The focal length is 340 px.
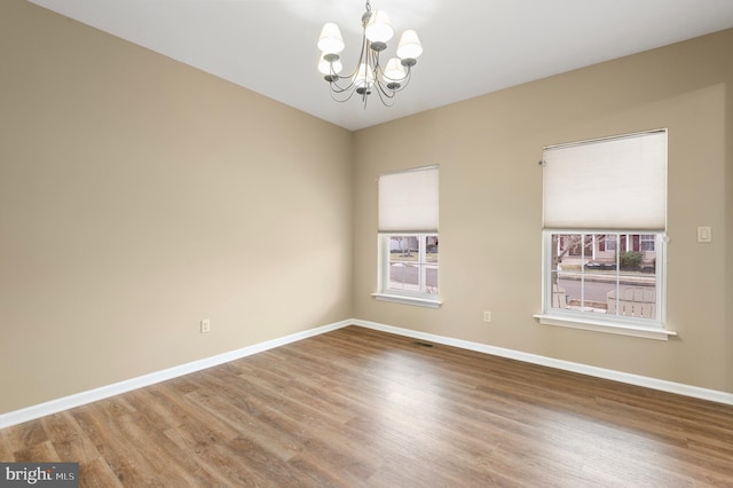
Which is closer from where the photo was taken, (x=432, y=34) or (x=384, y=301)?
(x=432, y=34)

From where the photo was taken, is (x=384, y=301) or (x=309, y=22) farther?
(x=384, y=301)

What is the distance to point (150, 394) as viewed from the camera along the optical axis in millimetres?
2750

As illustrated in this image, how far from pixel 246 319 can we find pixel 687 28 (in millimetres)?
4661

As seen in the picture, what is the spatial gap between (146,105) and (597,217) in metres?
4.16

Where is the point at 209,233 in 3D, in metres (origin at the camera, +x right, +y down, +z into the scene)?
(-1.58, -0.11, 3.37)

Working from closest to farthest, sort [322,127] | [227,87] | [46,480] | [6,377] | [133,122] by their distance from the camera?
[46,480] → [6,377] → [133,122] → [227,87] → [322,127]

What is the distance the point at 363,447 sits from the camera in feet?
6.78

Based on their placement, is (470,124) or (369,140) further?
(369,140)

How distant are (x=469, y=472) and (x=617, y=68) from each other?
3.50 meters

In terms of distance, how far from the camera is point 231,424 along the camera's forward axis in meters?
2.32

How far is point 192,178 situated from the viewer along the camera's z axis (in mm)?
3248

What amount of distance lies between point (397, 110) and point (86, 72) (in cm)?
305

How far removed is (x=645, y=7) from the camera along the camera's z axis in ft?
7.73

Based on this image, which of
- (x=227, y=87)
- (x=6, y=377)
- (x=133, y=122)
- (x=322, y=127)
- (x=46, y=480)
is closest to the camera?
(x=46, y=480)

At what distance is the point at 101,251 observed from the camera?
269 cm

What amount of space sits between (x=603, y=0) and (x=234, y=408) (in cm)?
392

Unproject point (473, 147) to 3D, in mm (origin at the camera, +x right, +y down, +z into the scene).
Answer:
(1225, -1107, 3846)

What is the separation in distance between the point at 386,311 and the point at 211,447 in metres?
2.88

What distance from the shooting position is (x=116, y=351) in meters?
2.77

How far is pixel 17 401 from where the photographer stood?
233 cm

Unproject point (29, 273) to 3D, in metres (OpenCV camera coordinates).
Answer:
(-2.39, 0.21, 2.38)

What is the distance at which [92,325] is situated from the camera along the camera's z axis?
2.65m
